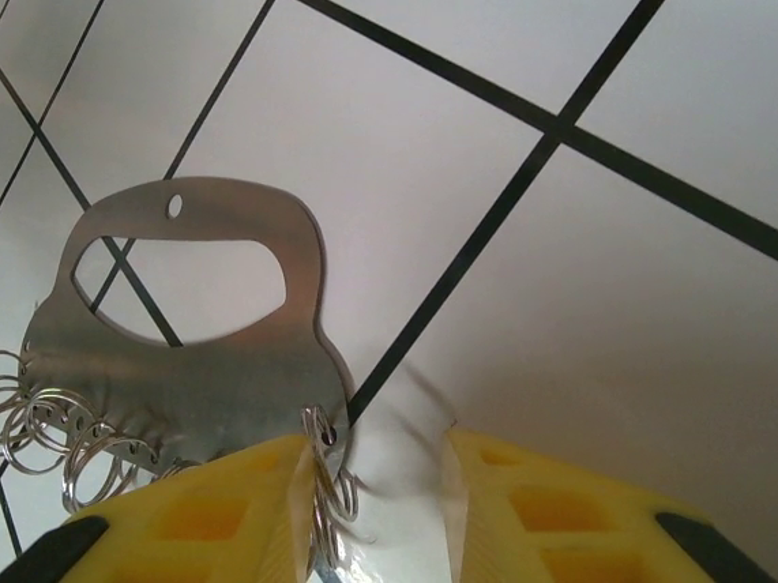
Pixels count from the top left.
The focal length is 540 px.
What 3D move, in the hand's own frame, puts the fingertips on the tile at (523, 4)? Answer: Right 3.1 centimetres, then up 7.1 centimetres, then forward 5.4 centimetres.
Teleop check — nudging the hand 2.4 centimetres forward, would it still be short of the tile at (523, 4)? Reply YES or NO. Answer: YES.
